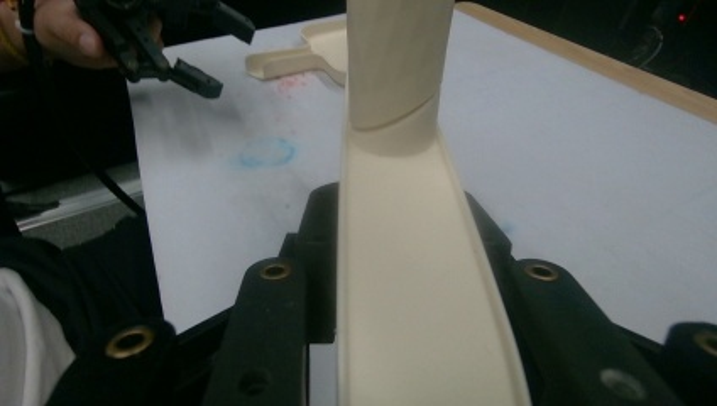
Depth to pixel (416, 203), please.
0.087 m
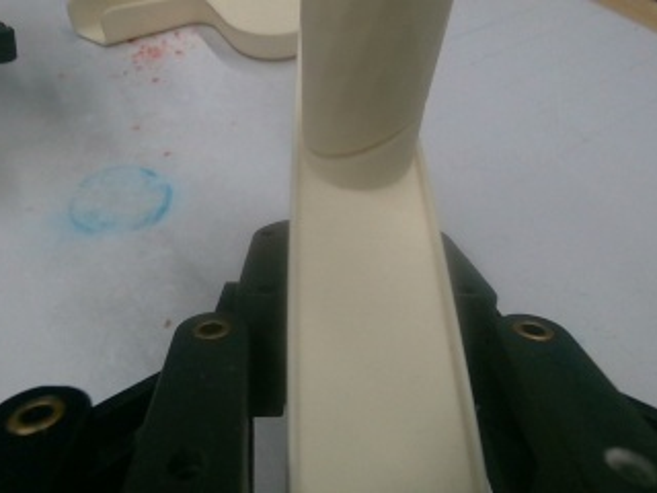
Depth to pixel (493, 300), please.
0.084 m
